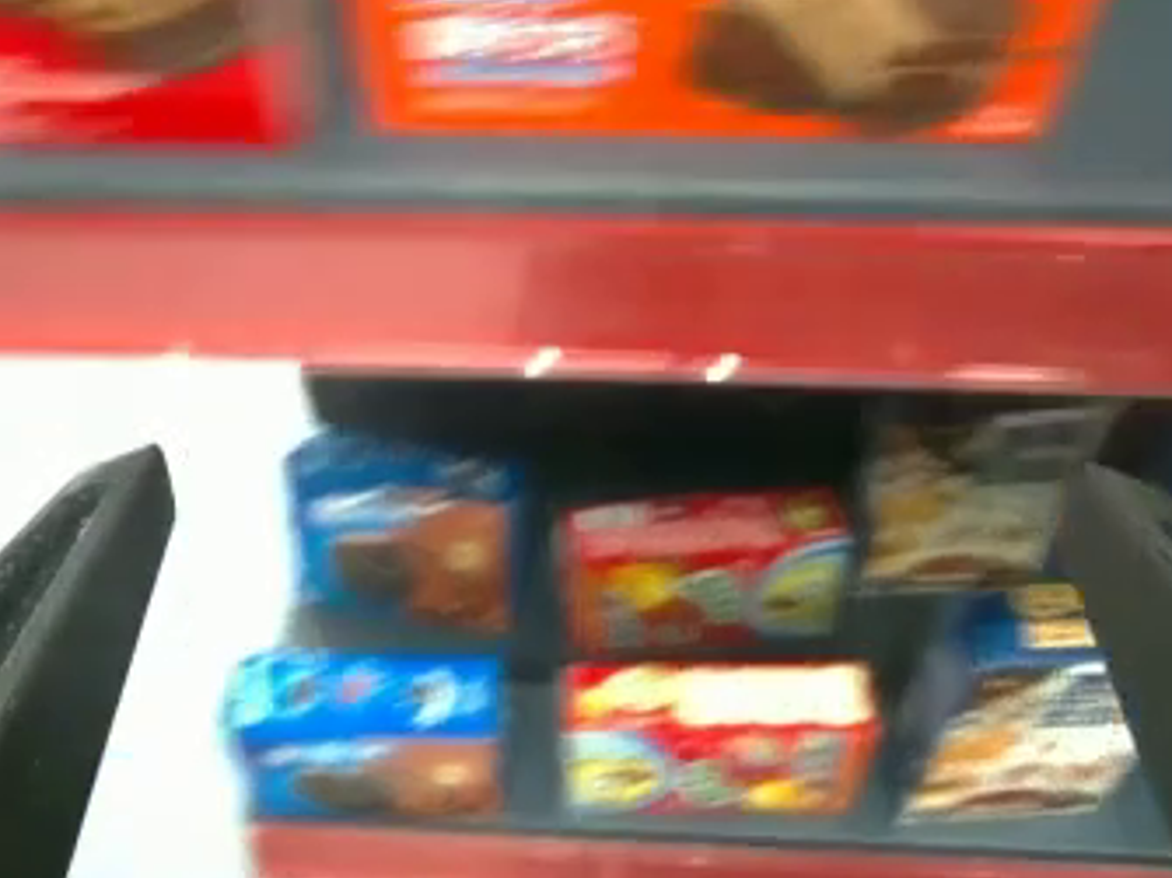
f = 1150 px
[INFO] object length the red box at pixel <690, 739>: 14.8 cm.
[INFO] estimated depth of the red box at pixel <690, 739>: 55.0 cm.
